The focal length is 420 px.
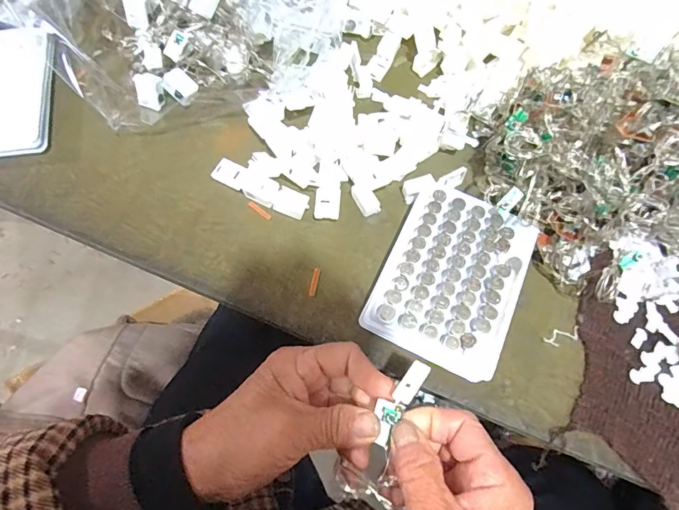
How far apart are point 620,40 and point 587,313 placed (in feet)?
0.75

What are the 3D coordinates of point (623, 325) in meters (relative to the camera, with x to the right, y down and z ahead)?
(0.214, 0.053, 0.314)

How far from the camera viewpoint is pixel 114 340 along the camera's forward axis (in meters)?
0.74

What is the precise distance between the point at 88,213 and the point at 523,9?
41.7 cm

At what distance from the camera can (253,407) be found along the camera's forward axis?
0.24m

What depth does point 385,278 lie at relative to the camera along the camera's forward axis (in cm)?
30.6

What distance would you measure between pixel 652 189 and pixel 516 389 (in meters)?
0.18

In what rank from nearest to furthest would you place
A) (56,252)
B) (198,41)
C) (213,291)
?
(213,291) → (198,41) → (56,252)

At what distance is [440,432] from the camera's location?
24.0 cm

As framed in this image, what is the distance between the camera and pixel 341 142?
352 mm

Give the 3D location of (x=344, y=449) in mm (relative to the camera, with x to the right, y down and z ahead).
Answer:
(3, 114, 245)

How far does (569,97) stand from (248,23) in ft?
0.91

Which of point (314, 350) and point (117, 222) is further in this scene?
point (117, 222)

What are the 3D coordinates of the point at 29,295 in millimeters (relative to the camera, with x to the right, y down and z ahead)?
(-737, 97, 990)

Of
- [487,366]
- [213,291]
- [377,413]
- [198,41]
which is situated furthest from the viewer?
[198,41]

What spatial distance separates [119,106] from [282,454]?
1.041 feet

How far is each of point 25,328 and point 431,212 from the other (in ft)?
3.42

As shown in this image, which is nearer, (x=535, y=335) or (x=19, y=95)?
(x=535, y=335)

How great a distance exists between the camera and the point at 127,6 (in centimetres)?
36.4

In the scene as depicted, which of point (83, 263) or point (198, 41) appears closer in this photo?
point (198, 41)

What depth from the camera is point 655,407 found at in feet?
0.96

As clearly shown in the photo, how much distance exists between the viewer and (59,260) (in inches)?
40.26

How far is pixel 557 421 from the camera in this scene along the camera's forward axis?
0.29 metres
